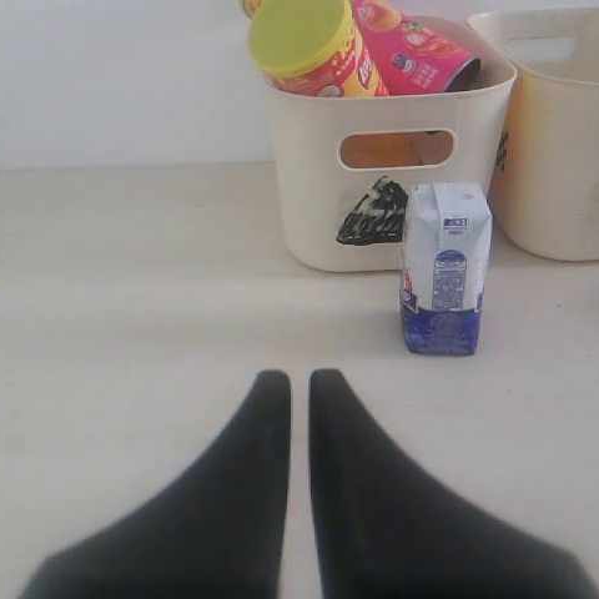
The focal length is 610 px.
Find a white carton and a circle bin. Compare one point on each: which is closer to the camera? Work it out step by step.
White carton: at (447, 221), depth ≈ 34.6 cm
Circle bin: at (342, 209), depth ≈ 44.7 cm
Depths: 34.6 < 44.7
Closer to the camera: white carton
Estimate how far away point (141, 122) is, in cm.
66.4
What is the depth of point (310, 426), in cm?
10.7
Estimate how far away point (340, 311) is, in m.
0.447
